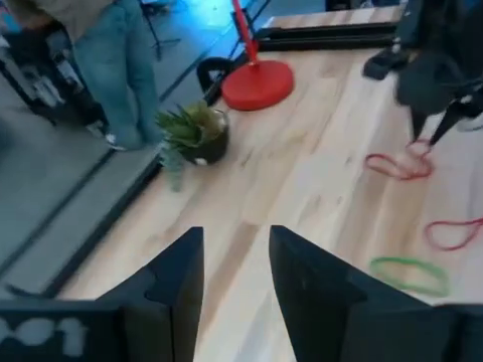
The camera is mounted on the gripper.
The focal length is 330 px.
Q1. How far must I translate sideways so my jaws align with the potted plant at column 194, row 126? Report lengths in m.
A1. left 0.034 meters

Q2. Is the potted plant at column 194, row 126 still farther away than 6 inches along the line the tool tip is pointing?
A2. yes

